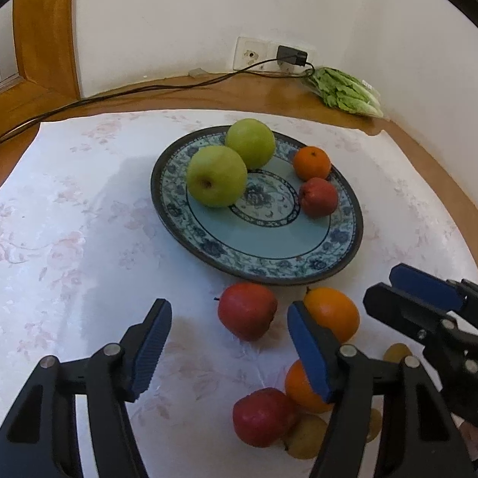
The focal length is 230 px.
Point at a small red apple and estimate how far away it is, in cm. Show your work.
Pixel: (318, 196)
Edges: (313, 177), (323, 216)
Size in pixels = √((323 - 313)² + (216 - 177)²) = 40 px
Actual size ≈ 3.1 cm
Depth = focal length × actual size / size in pixels = 230 × 3.1 / 40 = 17.8 cm
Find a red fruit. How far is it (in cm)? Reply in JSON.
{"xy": [263, 417], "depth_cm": 8.2}
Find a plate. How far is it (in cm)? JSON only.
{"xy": [261, 239], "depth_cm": 16.3}
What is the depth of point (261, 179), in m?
0.200
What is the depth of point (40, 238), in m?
0.137
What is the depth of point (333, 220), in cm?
18.3
